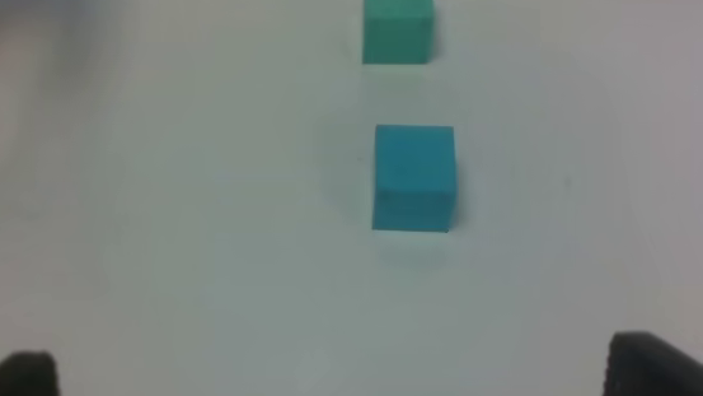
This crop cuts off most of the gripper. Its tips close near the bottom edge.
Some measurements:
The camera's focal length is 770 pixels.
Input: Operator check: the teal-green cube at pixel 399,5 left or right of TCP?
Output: The answer is right.
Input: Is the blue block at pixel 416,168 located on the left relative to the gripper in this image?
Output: nope
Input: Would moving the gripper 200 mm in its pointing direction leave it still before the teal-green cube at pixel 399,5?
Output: yep
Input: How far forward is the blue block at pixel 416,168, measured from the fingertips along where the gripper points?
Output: Around 25.4 cm to go.
